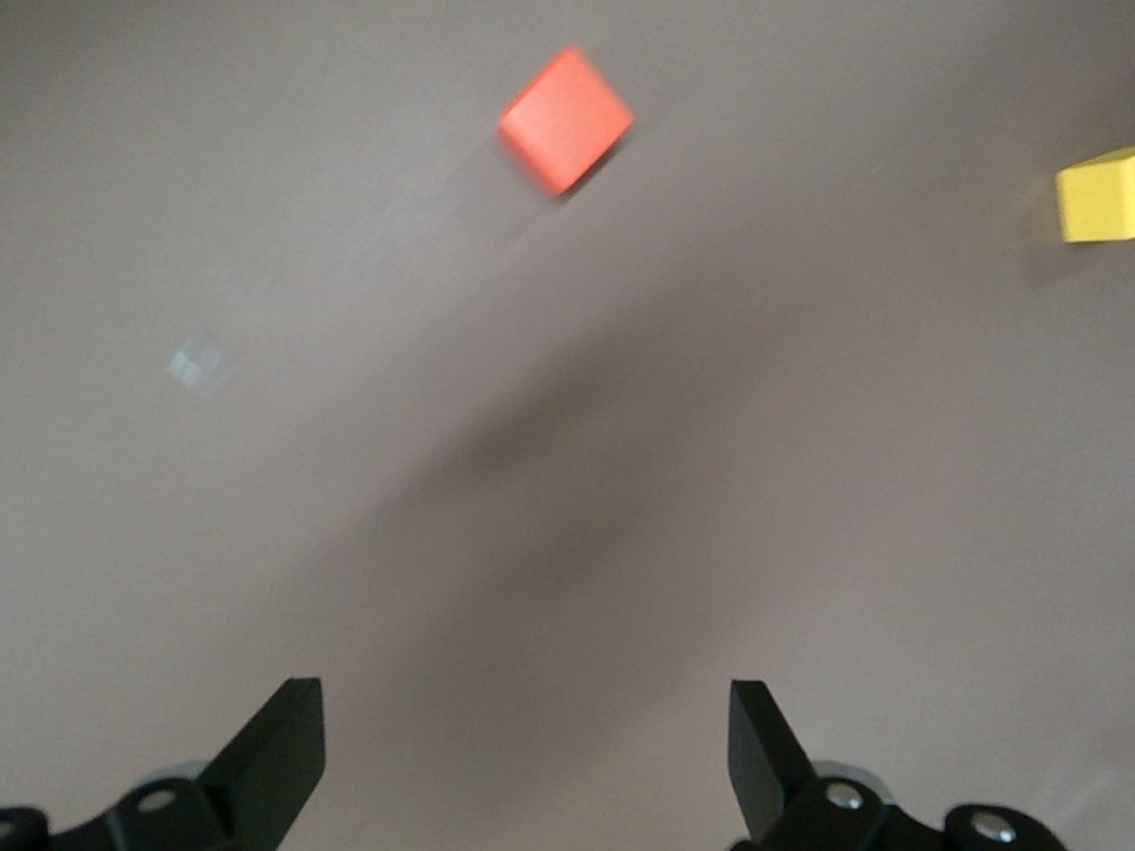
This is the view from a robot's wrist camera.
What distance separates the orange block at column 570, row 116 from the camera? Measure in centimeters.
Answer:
35.2 cm
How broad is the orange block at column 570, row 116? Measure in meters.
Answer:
0.058 m
